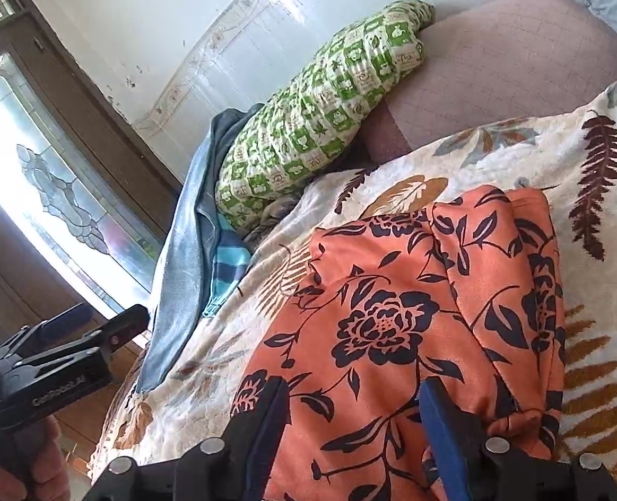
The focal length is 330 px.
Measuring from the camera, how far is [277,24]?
2.517 feet

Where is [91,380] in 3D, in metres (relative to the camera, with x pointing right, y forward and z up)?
(-0.115, 0.131, -0.061)

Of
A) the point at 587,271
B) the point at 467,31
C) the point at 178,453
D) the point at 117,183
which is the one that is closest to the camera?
the point at 587,271

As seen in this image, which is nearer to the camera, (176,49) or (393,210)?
(393,210)

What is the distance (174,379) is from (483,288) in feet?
1.470

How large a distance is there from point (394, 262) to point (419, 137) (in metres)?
0.349

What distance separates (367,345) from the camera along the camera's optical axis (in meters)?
0.191

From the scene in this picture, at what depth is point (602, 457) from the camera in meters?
0.086

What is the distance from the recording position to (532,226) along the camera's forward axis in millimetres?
185

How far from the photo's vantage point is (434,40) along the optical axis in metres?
0.448

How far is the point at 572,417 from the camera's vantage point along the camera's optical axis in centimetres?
11.7

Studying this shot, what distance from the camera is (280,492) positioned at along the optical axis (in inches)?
6.07

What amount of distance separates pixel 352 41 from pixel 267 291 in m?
0.425

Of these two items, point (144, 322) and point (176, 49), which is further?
point (176, 49)

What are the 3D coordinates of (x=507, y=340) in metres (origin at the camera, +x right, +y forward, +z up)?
(0.098, 0.135, -0.043)

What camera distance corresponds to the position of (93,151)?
3.348 ft

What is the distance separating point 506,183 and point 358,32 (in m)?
0.350

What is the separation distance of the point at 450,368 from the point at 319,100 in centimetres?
47.4

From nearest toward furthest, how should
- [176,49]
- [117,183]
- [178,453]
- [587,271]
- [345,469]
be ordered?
[345,469], [587,271], [178,453], [176,49], [117,183]

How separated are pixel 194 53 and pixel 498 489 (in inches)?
48.32

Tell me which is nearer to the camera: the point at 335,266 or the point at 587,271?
the point at 587,271

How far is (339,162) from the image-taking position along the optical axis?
61.3 cm

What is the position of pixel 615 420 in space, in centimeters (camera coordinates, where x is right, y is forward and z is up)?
(16.0, 9.5, -8.4)
